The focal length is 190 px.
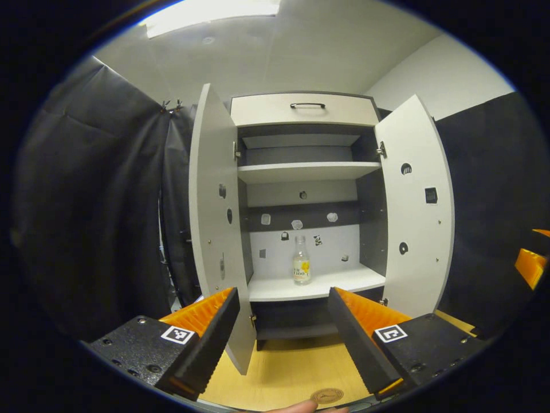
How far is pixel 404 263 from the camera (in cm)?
38.6

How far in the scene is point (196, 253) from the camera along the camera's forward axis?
0.244m

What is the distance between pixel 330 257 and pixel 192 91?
280.0 cm

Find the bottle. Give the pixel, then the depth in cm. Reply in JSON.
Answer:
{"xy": [301, 261], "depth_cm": 56.5}

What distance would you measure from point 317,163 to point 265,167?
157 millimetres

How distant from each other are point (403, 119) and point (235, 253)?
1.940 ft

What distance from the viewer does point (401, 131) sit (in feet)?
1.204

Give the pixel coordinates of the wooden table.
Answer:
(290,373)

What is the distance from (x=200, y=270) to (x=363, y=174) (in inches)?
25.39

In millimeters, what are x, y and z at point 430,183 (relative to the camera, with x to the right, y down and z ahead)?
(342, -59, 294)

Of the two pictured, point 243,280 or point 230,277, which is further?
point 243,280

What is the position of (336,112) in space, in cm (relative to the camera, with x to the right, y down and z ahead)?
(19.6, -35.3, 50.4)

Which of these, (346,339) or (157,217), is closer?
(346,339)

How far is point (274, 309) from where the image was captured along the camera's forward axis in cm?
67.9

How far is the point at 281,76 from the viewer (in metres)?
1.713

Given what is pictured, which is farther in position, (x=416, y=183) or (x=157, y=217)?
(x=157, y=217)

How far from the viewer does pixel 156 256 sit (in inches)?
27.65

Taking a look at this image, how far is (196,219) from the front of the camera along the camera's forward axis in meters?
0.248

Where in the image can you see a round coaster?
(327, 395)

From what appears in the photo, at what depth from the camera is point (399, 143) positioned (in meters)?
0.390

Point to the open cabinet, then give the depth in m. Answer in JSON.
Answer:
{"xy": [306, 109], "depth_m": 0.511}
